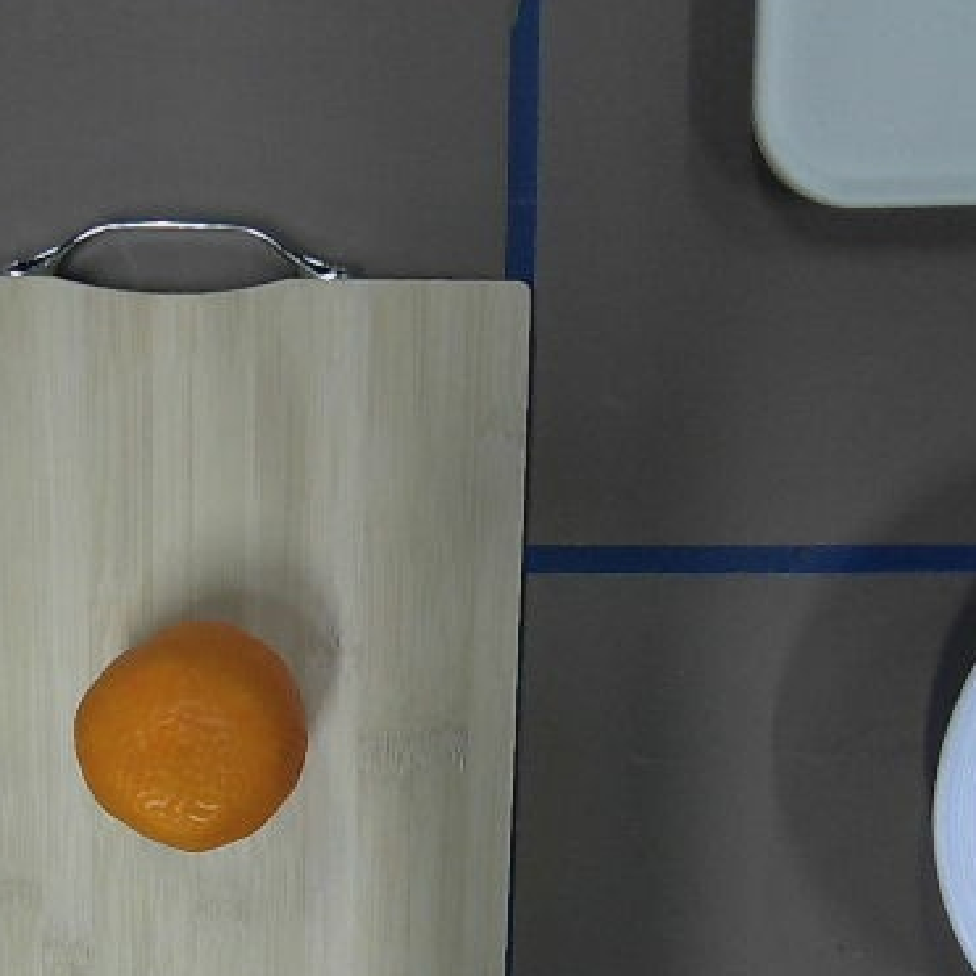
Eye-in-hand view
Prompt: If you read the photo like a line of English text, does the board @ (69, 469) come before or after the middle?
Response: before

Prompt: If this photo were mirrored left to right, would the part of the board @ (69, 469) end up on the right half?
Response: yes

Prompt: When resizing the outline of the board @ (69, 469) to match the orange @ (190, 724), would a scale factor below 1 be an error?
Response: no

